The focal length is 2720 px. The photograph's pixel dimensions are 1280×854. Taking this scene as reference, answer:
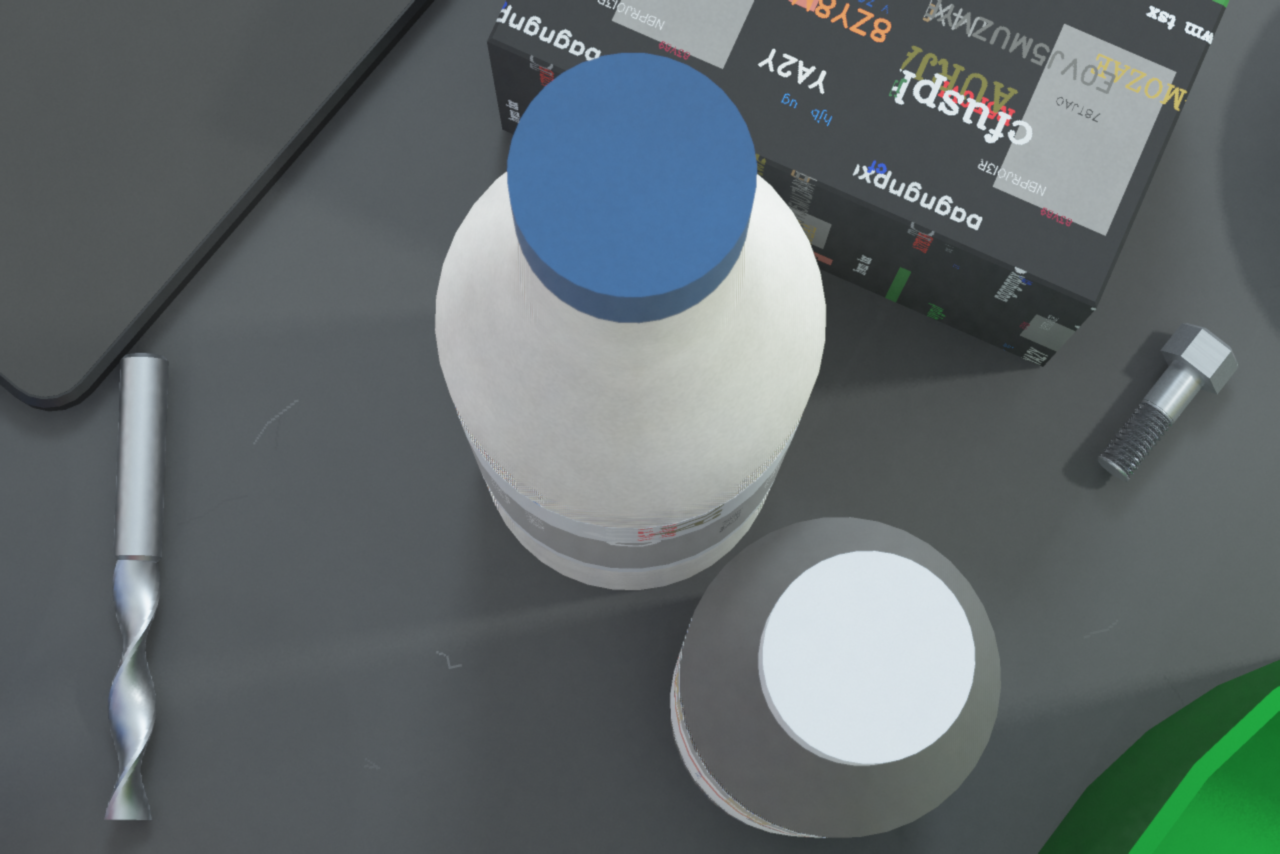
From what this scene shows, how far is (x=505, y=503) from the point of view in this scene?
48.3cm

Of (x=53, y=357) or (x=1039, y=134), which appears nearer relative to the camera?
(x=1039, y=134)

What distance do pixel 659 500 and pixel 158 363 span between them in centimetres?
17.1

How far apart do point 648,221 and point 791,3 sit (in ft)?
0.608

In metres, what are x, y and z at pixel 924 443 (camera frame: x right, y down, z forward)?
(0.058, 0.003, 0.554)

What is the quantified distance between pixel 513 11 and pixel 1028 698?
0.565ft

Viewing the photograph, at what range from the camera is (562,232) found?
324 millimetres

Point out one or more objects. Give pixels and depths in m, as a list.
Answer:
- bottle [835,681]: 0.384 m

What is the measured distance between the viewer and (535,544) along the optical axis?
0.518m

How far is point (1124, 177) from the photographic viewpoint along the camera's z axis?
1.626 feet

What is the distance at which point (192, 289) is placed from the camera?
558 mm

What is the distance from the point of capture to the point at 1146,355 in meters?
0.557

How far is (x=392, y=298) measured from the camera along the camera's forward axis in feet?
1.831

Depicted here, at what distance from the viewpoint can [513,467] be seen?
1.352ft

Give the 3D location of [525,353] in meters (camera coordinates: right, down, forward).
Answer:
(-0.016, -0.010, 0.384)

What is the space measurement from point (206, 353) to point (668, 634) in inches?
4.35

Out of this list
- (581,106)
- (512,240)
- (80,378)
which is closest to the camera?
(581,106)
